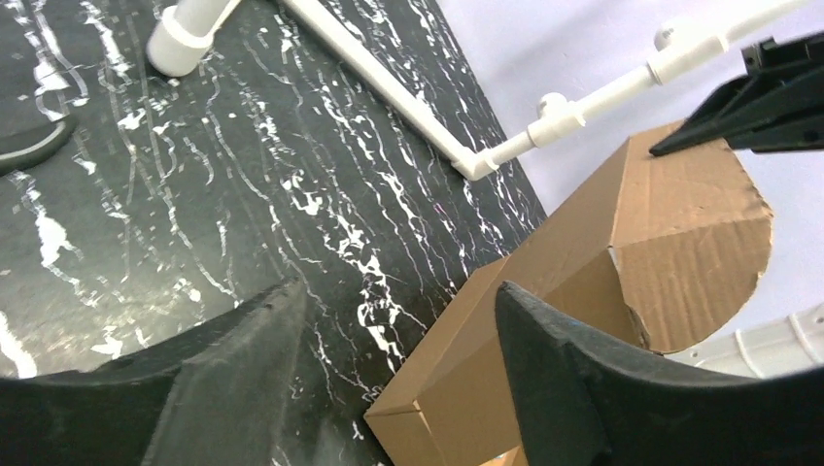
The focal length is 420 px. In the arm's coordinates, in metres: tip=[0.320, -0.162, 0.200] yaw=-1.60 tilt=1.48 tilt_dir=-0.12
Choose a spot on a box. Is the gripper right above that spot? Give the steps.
Box: pixel (644, 256)
Going straight down, the gripper lands at: (186, 375)
Gap right in the image ~ 0.087 m
Gap up in the image ~ 0.024 m
Image right, in the arm's axes = (cos(yaw), sin(yaw)) = (cos(-1.60), sin(-1.60)) = (-0.029, -1.000)
Image up, in the arm's axes = (-sin(yaw), cos(yaw)) = (1.000, -0.029)
Move = gap right * image right + gap up * image up = 0.087 * (-0.029, -1.000) + 0.024 * (1.000, -0.029) = (0.021, -0.088) m
Target = tip + move = (0.320, -0.162) + (0.021, -0.088) = (0.341, -0.250) m
Length of the move = sqrt(0.021**2 + (-0.088)**2) = 0.090 m
Lined up (within 0.02 m)? 0.090 >= 0.02, so no
